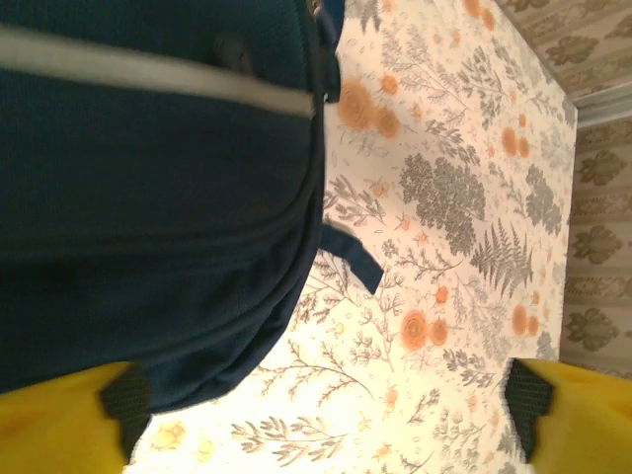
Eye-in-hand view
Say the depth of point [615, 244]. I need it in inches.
24.1 in.
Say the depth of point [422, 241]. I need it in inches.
15.4 in.
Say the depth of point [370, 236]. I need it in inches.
13.6 in.
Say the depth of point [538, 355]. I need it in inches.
21.1 in.
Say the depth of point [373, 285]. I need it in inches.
13.5 in.
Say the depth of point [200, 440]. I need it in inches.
9.6 in.
